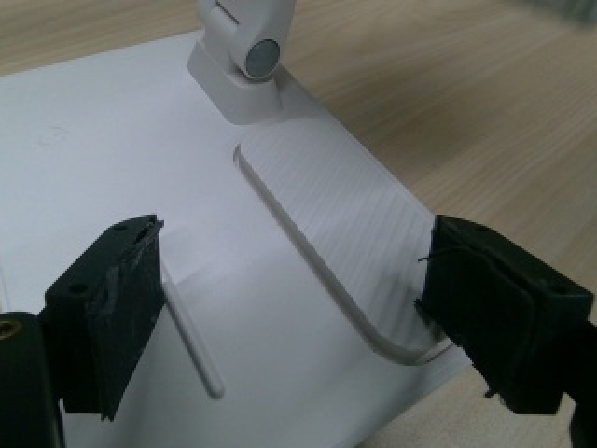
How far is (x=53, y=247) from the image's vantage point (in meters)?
0.10

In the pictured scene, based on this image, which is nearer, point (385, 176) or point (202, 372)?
point (202, 372)

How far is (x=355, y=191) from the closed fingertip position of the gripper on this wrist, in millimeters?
27

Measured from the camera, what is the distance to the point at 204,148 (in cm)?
13.3

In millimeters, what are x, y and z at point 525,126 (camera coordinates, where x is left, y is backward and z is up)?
(-108, -204, 47)

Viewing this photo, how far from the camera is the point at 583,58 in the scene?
0.846 ft

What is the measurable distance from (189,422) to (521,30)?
301mm

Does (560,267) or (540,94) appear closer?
(560,267)

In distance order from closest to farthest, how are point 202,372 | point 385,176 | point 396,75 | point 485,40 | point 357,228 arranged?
point 202,372, point 357,228, point 385,176, point 396,75, point 485,40

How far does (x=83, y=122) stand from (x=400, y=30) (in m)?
0.19

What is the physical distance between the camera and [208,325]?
0.295 ft

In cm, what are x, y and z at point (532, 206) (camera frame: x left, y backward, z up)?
(-9.2, -16.9, 0.7)

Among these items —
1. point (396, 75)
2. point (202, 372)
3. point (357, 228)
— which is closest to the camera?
point (202, 372)

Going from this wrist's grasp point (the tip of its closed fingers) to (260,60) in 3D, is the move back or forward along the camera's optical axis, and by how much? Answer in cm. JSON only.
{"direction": "forward", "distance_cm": 2.3}

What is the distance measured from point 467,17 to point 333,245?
24.0 centimetres

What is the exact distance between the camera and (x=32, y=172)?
112 millimetres

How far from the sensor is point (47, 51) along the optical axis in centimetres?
18.4

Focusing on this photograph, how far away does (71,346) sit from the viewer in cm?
6.0

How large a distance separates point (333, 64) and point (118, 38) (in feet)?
0.37

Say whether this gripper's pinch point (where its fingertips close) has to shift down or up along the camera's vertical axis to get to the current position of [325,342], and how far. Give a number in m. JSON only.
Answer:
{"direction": "down", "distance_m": 0.020}

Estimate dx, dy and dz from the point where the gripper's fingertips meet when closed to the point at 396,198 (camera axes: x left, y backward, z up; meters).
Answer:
(-0.030, -0.010, 0.015)

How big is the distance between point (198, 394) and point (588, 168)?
0.19 metres

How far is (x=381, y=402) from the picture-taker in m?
0.09

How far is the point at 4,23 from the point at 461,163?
233 mm

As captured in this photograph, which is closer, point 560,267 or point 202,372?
point 202,372

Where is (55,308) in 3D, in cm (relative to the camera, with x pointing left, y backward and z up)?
(3.7, -5.9, -1.3)

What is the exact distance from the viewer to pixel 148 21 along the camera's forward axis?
214 mm
